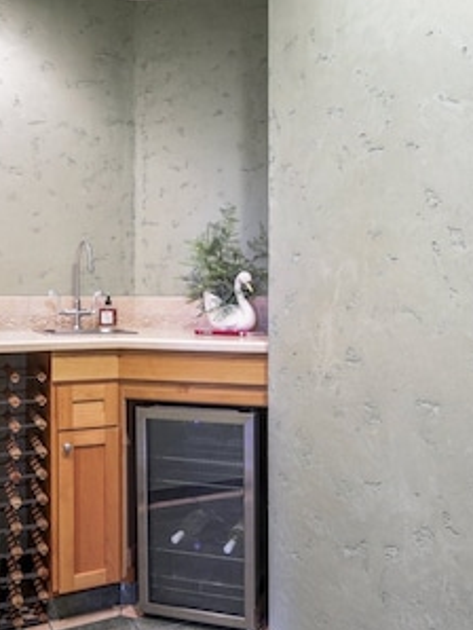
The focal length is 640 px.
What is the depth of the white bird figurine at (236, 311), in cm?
278.3
